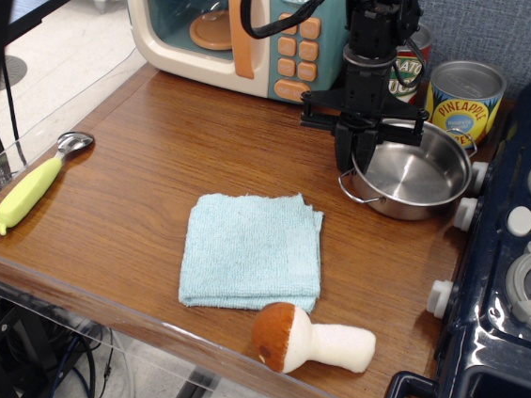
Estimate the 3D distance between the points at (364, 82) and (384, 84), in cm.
1.7
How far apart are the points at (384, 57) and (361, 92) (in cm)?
3.4
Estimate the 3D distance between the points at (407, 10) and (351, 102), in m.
0.080
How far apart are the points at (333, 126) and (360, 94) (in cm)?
4.3
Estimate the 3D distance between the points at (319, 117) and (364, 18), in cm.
9.6
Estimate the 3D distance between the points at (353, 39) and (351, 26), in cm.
1.5
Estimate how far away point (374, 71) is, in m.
0.427
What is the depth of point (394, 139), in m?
0.467
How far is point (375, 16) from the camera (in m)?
0.400
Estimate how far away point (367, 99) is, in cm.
44.5
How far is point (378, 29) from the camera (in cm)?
40.5
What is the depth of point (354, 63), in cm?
42.1
